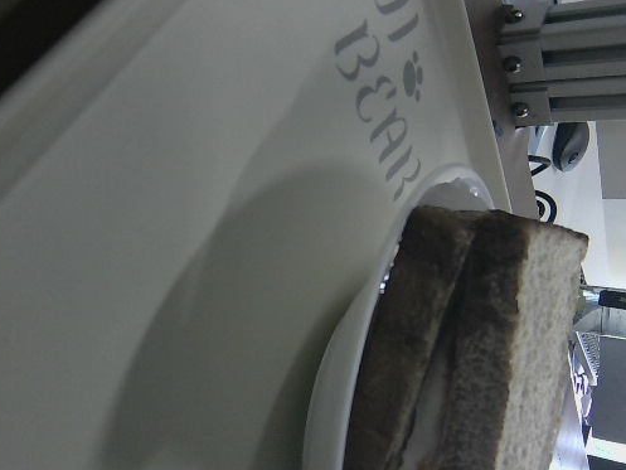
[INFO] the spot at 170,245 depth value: 0.15 meters.
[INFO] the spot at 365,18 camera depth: 0.22 meters.
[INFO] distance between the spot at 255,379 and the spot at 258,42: 0.10 meters.
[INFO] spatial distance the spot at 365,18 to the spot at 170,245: 0.12 meters.
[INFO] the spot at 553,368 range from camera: 0.21 meters.
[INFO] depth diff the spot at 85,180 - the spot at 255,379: -0.05 meters.
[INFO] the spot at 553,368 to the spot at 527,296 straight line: 0.05 meters.
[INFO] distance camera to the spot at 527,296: 0.18 meters.
